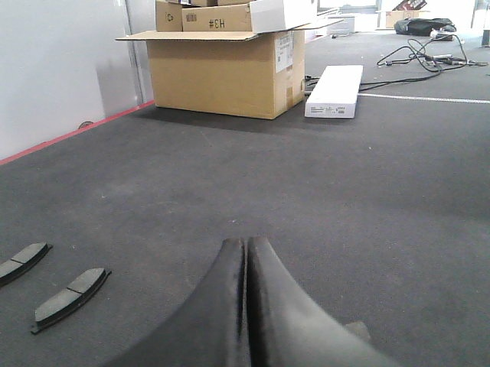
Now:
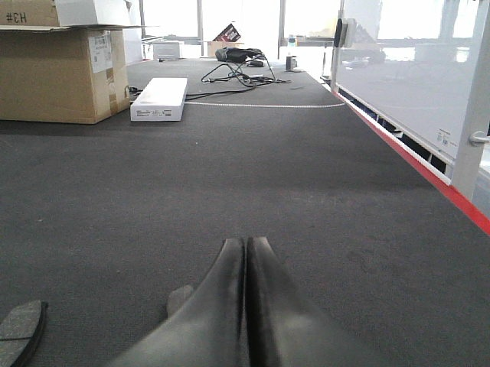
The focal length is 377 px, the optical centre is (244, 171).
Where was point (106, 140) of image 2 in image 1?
[282, 138]
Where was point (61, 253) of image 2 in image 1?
hidden
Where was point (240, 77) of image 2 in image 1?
[423, 59]
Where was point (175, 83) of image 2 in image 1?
[350, 74]
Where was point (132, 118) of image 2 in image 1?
[306, 114]
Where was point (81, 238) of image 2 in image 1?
hidden
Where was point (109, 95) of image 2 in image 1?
[287, 90]
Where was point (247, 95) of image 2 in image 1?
[430, 85]
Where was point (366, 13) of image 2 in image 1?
out of view
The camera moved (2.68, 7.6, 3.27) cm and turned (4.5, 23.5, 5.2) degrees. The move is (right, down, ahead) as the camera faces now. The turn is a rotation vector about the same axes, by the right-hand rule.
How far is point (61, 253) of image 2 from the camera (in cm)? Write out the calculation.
Same point in image 1: hidden, so can't triangulate
Depth by eye ≈ 45.7 cm
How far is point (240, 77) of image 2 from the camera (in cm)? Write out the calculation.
Same point in image 1: (423, 59)
Lens distortion: small
Corrected for the turn = (423, 59) rotated by (-4.5, -23.5, -5.2) degrees = (247, 92)
Disparity in y = 92 − 77 = 15 px
Pixels from centre = 92 − 171 = -79 px
Depth = (focal length × move down − pixels from centre × move ahead) / disparity = (377 × 7.6 − (-79) × 3.27) / 15 = (2865.2 − (-258.33)) / 15 = 3123.53 / 15 = 208.2 cm
